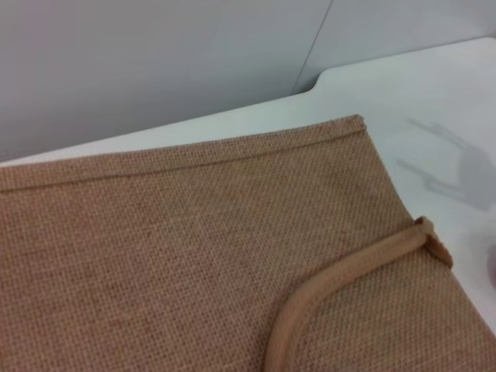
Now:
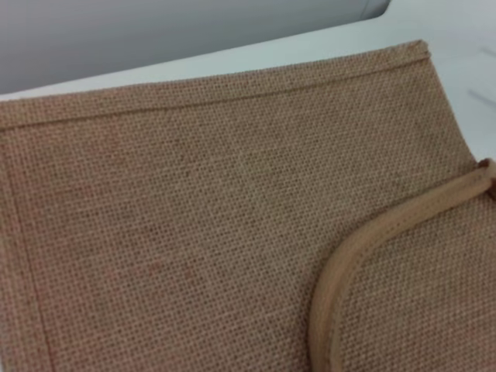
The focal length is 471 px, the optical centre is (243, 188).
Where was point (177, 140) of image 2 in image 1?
[138, 204]
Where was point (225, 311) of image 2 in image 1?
[183, 363]
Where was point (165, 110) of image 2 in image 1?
[128, 177]
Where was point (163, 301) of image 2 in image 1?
[123, 355]
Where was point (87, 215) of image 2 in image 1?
[50, 275]
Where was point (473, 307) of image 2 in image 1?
[417, 354]
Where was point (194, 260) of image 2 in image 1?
[154, 316]
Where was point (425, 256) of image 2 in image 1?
[372, 307]
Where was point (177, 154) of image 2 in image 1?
[138, 217]
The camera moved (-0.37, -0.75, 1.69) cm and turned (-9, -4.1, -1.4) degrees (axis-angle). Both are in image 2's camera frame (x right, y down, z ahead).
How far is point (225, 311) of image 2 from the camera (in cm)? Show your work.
In image 1: (183, 363)
Lens distortion: small
Without the rotation = (183, 363) rotated by (9, 4.1, 1.4) degrees = (216, 281)
Shift in y = 281 - 311 = -30 px
Pixels from centre = 281 - 188 = 93 px
Depth = (focal length * move down - pixels from centre * move ahead) / shift = (471 * (-0.75) - 93 * 1.69) / (-30) = (-353.25 - 157.17) / (-30) = -510.42 / (-30) = 17.0 cm
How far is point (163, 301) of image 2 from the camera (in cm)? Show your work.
In image 1: (123, 355)
Lens distortion: small
Without the rotation = (123, 355) rotated by (9, 4.1, 1.4) degrees = (160, 271)
Shift in y = 271 - 301 = -30 px
Pixels from centre = 271 - 188 = 83 px
Depth = (focal length * move down - pixels from centre * move ahead) / shift = (471 * (-0.75) - 83 * 1.69) / (-30) = (-353.25 - 140.27) / (-30) = -493.52 / (-30) = 16.5 cm
